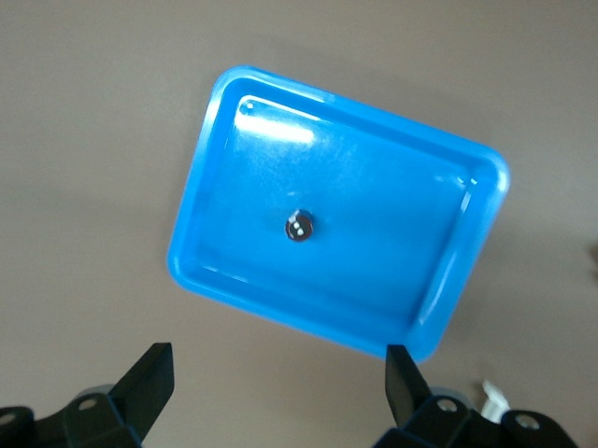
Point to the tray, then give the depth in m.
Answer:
(234, 281), 0.448 m

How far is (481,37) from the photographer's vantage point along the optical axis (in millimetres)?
388

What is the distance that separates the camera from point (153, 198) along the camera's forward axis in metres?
0.444

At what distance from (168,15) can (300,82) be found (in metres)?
0.173

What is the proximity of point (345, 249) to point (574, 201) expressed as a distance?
267mm

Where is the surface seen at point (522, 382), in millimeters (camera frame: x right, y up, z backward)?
(280, -196, -454)

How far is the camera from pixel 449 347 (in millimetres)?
453

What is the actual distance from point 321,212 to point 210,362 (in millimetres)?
249

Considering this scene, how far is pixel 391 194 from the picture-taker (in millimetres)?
422

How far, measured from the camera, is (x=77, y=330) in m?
0.483

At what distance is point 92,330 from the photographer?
0.482 metres

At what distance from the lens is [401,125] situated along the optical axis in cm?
37.9

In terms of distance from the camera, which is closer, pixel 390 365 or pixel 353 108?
pixel 390 365

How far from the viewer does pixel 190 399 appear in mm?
490

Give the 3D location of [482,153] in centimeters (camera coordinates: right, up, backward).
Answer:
(19.0, 7.9, -38.0)

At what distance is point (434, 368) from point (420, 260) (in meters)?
0.144

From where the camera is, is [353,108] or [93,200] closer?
[353,108]

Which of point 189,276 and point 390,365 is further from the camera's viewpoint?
point 189,276
